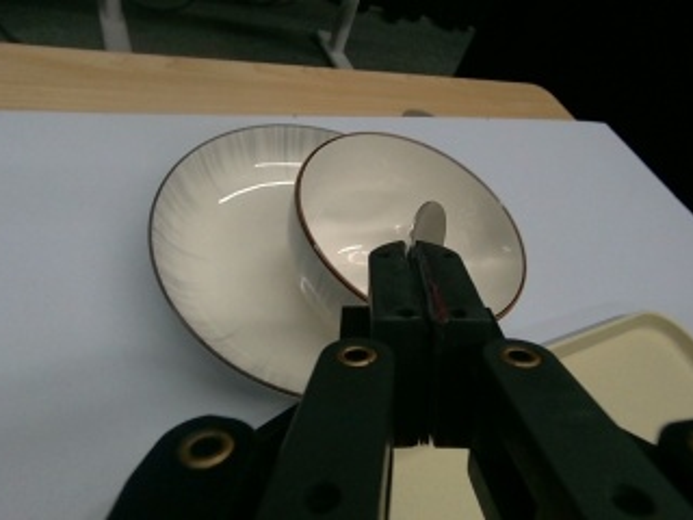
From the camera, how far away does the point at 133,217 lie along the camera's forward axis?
0.26 m

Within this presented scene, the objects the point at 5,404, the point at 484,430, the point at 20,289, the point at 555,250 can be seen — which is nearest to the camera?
the point at 484,430

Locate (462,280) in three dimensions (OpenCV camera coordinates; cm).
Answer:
(2.3, 0.4, 9.3)

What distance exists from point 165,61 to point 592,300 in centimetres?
37.5

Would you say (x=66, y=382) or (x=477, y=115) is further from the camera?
(x=477, y=115)

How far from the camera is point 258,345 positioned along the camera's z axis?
21.8cm

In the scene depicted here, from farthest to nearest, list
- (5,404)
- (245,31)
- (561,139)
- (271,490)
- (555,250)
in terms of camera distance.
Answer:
(245,31) → (561,139) → (555,250) → (5,404) → (271,490)

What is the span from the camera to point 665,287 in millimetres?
374

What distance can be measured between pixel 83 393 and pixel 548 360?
0.19 m

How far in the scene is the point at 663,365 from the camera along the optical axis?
311mm

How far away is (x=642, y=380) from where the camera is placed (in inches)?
11.62

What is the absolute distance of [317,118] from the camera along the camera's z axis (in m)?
0.36

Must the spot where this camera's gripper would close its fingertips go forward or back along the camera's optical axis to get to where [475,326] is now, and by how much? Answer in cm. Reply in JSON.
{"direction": "back", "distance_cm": 3.5}

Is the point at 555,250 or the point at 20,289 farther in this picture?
the point at 555,250

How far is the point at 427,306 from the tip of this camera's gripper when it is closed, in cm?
2.5

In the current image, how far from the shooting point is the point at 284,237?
0.881 ft

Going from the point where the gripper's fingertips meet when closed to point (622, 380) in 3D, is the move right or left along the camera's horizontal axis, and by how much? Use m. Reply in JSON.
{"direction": "right", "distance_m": 0.161}

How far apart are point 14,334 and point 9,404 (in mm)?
30

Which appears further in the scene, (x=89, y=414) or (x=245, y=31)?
(x=245, y=31)

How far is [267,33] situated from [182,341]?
1.79 m

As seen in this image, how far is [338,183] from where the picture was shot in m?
0.24

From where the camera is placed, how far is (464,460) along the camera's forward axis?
0.23 m

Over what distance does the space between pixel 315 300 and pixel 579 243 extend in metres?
0.26

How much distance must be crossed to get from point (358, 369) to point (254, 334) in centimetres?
16.2

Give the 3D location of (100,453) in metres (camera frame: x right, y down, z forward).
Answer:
(-0.095, 0.075, 0.185)

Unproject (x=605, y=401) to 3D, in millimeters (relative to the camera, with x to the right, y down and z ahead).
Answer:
(156, 85, 275)

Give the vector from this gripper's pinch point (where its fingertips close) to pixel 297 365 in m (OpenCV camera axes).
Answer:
(-0.036, 0.041, 0.107)
